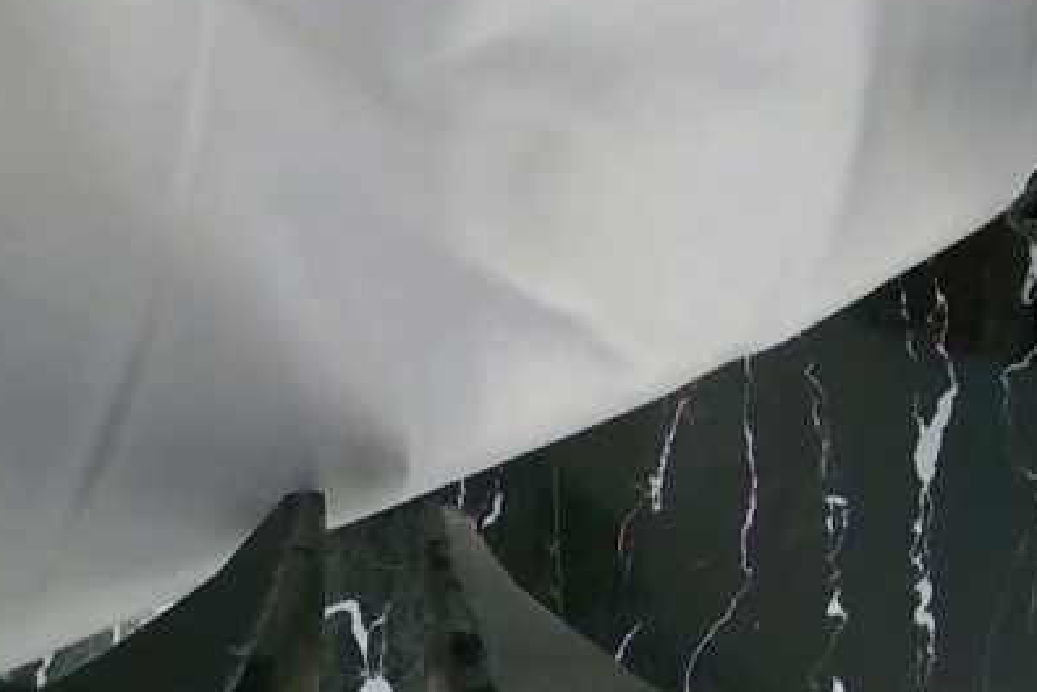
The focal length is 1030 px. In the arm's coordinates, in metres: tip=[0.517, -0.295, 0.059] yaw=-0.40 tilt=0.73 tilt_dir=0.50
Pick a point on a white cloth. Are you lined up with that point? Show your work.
White cloth: at (134, 148)
Where the gripper would land, going straight down: (328, 489)
Offset right in the image ~ -0.027 m
Offset up in the image ~ 0.053 m
Image right, in the arm's axes = (cos(yaw), sin(yaw)) = (cos(-0.40), sin(-0.40)) = (0.921, -0.389)
Image up, in the arm's axes = (-sin(yaw), cos(yaw)) = (0.389, 0.921)
Move = offset right * image right + offset up * image up = -0.027 * (0.921, -0.389) + 0.053 * (0.389, 0.921) = (-0.004, 0.059) m
Goal = tip + move = (0.517, -0.295) + (-0.004, 0.059) = (0.513, -0.236) m
Distance to move = sqrt((-0.004)**2 + 0.059**2) = 0.059 m
Lined up (within 0.02 m)? 0.059 >= 0.02, so no
